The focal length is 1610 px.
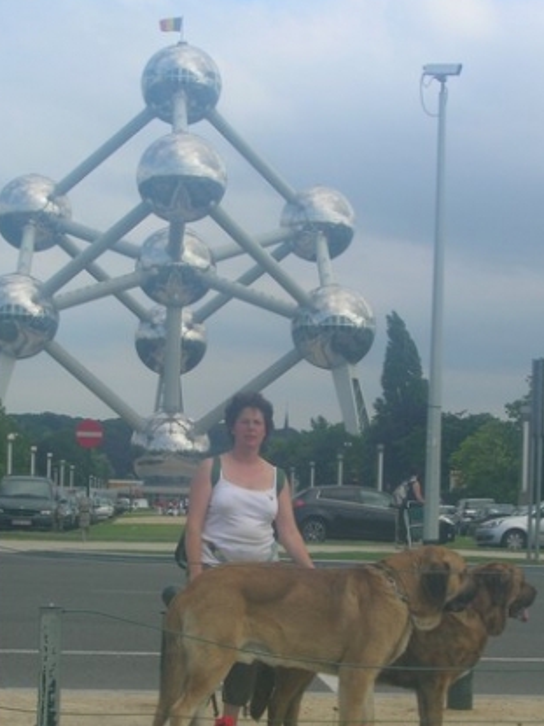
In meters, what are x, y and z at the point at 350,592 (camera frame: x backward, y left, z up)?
(-7.42, -0.36, -1.06)

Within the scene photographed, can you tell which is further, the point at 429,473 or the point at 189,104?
the point at 189,104

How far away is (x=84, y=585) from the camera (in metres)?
21.3

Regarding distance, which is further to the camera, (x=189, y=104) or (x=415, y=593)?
(x=189, y=104)

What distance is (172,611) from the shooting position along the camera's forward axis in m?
7.41

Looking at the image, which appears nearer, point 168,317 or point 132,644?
point 132,644

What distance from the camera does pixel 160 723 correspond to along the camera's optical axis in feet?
25.1

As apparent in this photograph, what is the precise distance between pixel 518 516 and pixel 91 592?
25.3 m

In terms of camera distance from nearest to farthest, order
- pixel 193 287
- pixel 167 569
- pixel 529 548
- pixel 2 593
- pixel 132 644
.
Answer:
pixel 132 644
pixel 2 593
pixel 167 569
pixel 529 548
pixel 193 287

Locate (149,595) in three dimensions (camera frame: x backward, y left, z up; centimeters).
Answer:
(-1977, 151, -287)

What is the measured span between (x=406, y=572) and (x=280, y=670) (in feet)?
2.97

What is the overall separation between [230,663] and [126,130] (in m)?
73.1

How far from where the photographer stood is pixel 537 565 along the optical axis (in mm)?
29683

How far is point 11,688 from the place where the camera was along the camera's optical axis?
36.1ft

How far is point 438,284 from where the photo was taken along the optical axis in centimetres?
3448

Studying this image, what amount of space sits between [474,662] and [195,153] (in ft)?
212

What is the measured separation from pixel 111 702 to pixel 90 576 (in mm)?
13211

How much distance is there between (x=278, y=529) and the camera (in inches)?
332

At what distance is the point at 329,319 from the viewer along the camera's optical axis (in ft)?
256

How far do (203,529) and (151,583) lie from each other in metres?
14.1

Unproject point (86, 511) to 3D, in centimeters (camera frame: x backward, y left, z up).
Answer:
(-3688, 427, -342)

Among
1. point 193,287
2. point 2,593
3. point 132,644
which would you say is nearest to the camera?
point 132,644

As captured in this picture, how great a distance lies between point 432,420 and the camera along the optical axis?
3359cm
